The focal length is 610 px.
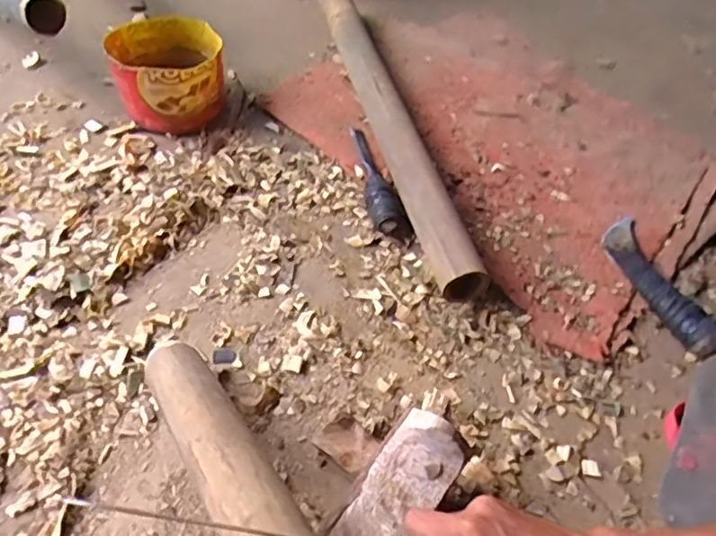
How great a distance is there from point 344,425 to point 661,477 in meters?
0.313

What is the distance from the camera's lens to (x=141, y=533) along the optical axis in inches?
21.55

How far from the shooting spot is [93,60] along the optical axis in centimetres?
94.3

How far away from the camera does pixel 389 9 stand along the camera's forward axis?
1.139 m

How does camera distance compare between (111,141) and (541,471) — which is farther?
(111,141)

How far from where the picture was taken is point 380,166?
0.820m

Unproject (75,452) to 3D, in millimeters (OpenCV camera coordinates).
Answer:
(-272, 177, 582)

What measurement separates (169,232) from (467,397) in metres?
0.399

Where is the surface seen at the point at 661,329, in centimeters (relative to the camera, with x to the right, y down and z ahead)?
(33.8, 6.9, 67.6)

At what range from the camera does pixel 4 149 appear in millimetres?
809

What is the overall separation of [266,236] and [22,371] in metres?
0.303

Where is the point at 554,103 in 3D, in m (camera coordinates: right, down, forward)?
(0.293, -0.244, 0.903)

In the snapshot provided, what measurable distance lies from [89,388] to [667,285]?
639 mm

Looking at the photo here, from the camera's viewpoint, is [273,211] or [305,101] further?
[305,101]

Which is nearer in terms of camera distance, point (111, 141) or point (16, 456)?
point (16, 456)

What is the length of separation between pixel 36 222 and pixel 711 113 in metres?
0.938

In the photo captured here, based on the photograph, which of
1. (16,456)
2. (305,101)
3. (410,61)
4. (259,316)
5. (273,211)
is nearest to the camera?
(16,456)

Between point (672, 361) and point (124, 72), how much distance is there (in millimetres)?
753

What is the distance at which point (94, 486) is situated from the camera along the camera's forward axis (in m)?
0.568

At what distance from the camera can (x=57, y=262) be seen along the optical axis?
27.44 inches

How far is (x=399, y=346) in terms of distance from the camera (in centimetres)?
67.3

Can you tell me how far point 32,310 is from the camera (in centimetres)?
65.8

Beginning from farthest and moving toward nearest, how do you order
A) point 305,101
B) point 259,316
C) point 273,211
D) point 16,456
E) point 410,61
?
1. point 410,61
2. point 305,101
3. point 273,211
4. point 259,316
5. point 16,456
